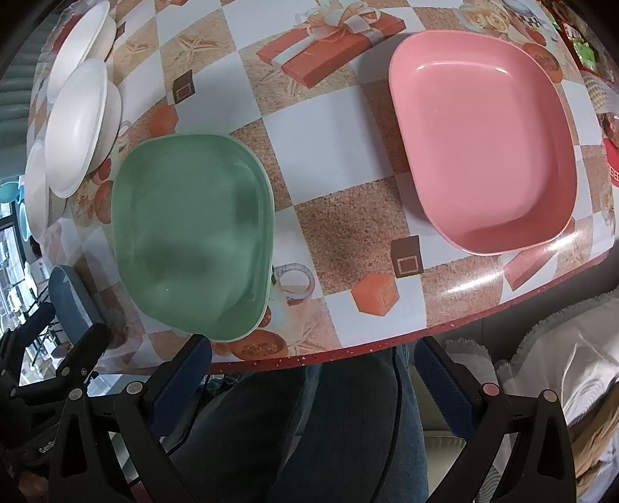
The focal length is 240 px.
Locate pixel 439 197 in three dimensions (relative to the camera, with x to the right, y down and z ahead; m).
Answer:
(0.084, -0.036, 0.139)

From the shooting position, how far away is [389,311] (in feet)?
0.578

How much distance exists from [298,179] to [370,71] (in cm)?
9.4

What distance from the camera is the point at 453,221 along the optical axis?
13.9 cm

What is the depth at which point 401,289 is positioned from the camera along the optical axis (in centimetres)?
16.9

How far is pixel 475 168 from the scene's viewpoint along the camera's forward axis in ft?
0.425

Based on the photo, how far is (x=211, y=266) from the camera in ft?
0.615

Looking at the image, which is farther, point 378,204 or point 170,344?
point 170,344

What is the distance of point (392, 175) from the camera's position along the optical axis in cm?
14.9

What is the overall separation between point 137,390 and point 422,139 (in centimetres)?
19.1

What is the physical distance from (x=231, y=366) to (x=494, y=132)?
0.307 meters

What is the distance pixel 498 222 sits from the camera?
0.441ft

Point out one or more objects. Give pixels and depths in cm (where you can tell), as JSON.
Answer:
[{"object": "pink plate", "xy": [483, 138], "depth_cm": 12.1}, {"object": "red basket", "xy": [615, 166]}]

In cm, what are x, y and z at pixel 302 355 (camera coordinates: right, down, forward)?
(-0.7, 9.2, 20.1)

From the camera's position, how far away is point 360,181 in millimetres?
154

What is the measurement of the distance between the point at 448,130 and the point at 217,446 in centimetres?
43.0

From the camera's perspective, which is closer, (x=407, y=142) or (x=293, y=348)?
(x=407, y=142)

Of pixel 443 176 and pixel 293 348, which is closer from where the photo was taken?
pixel 443 176
